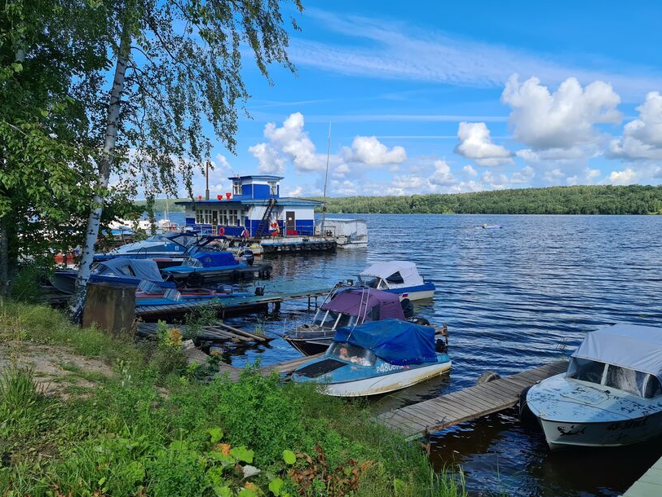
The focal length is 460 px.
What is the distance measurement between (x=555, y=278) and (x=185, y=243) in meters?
34.1

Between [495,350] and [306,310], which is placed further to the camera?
[306,310]

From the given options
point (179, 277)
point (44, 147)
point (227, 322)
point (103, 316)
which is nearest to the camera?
point (44, 147)

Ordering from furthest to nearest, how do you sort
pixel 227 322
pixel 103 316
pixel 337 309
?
pixel 227 322 > pixel 337 309 > pixel 103 316

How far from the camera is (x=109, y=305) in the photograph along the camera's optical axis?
10.9 m

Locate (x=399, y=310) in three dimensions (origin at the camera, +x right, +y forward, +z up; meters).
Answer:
(2.81, 18.79, -2.51)

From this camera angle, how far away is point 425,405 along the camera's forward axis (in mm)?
12380

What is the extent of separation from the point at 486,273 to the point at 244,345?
100.0 feet

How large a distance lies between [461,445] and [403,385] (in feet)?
10.1

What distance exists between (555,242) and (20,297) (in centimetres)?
8181

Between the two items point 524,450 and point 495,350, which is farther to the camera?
point 495,350

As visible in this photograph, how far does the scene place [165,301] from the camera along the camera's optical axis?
73.3 ft

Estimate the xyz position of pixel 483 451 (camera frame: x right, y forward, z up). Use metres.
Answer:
(3.91, 11.81, -5.20)

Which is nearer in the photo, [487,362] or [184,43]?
[184,43]

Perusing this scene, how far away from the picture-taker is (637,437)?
1150cm

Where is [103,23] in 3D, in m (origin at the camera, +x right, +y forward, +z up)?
(-5.21, 10.49, 5.16)

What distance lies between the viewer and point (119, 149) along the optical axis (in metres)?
12.1

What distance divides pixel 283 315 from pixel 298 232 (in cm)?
3242

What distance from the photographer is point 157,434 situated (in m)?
5.14

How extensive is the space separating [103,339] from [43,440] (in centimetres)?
483

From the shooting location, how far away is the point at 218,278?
3524 centimetres

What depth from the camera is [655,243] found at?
251ft

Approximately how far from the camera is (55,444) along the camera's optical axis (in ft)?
16.2
